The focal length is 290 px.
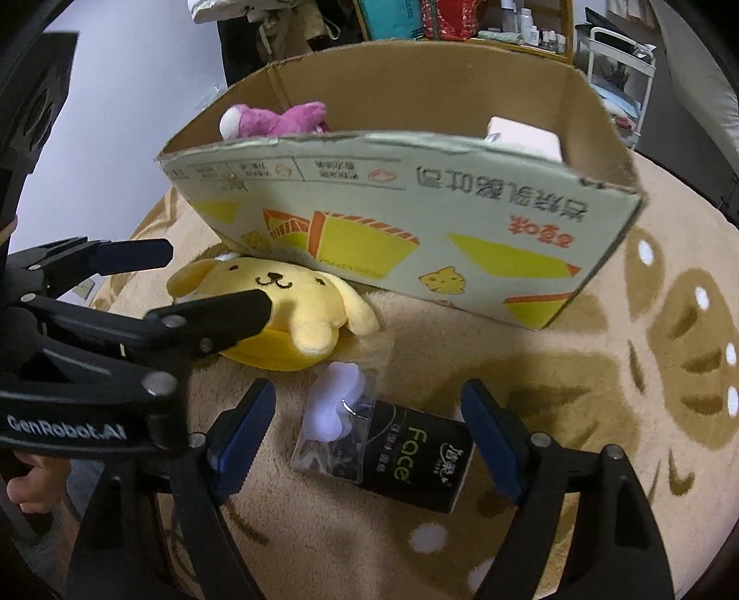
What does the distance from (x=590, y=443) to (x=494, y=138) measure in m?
0.19

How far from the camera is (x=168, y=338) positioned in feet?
0.20

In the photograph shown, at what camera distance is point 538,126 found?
148 millimetres

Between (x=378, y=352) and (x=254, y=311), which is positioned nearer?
(x=254, y=311)

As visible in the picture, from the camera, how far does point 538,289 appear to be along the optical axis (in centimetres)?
11.4

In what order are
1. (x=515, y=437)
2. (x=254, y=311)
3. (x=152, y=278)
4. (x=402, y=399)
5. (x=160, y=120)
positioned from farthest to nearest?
(x=160, y=120) → (x=152, y=278) → (x=402, y=399) → (x=254, y=311) → (x=515, y=437)

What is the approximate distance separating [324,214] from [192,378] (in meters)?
0.16

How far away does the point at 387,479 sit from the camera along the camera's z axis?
0.12 meters

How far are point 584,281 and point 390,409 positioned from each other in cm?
10.6

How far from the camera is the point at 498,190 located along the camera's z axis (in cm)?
7.7

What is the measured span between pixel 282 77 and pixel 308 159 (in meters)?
0.18

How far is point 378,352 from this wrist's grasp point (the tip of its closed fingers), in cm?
3.7

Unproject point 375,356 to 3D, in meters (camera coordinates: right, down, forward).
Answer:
(0.005, 0.029, 0.164)

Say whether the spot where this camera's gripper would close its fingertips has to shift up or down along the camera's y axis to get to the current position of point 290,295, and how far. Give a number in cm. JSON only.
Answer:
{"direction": "up", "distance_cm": 4.2}

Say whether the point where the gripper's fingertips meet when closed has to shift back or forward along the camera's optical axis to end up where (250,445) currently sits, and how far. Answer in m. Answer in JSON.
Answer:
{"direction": "back", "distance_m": 0.049}

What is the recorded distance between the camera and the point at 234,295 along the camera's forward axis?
96 mm

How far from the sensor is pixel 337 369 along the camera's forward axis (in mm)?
134

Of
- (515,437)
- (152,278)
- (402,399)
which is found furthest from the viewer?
(152,278)

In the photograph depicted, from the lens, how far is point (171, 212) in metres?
0.33

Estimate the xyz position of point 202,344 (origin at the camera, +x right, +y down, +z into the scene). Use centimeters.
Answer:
(-5.1, 1.2, 7.7)

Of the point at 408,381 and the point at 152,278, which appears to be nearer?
the point at 408,381

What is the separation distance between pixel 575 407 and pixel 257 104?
32.0cm

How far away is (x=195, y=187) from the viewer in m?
0.14

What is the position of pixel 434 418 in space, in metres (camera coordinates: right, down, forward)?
(0.031, 0.052, 0.123)

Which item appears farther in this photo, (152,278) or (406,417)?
(152,278)

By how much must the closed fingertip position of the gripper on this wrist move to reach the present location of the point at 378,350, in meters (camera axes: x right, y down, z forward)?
(0.005, -0.011, 0.036)

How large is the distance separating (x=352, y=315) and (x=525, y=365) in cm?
10.2
